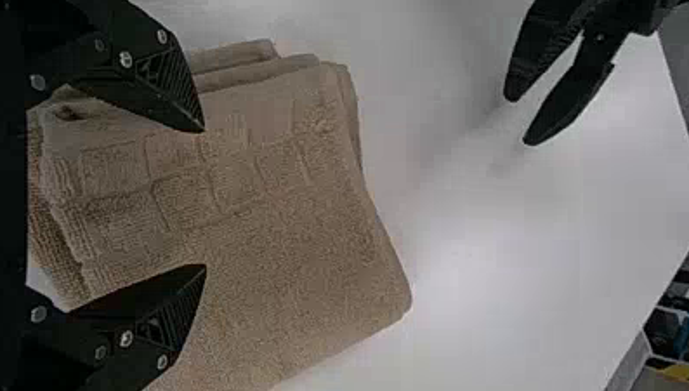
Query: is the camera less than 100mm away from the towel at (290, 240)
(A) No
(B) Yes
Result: A
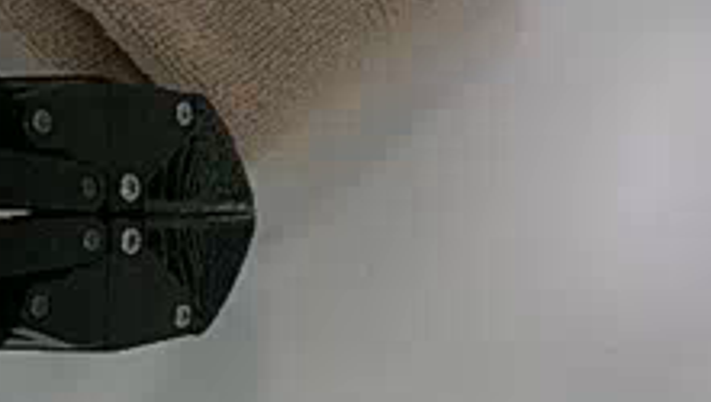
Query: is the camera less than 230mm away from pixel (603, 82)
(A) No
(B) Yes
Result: A
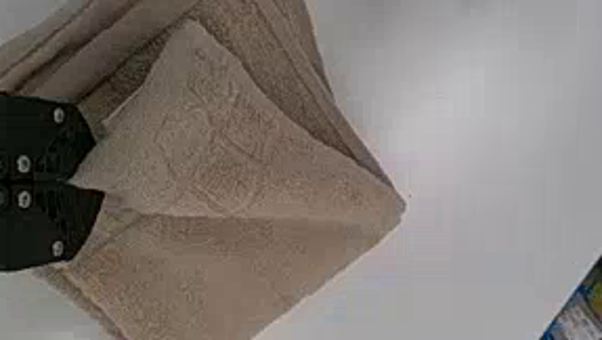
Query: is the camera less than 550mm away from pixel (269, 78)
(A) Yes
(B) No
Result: A
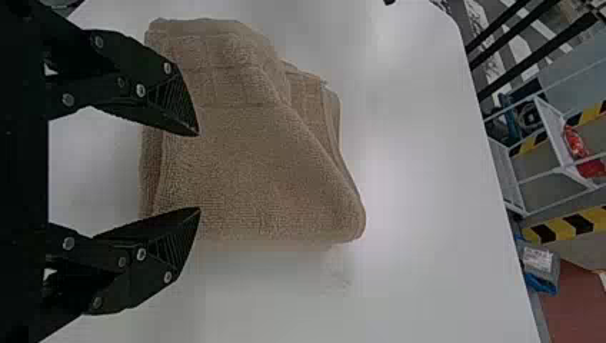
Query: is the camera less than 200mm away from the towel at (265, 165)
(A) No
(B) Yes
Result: A
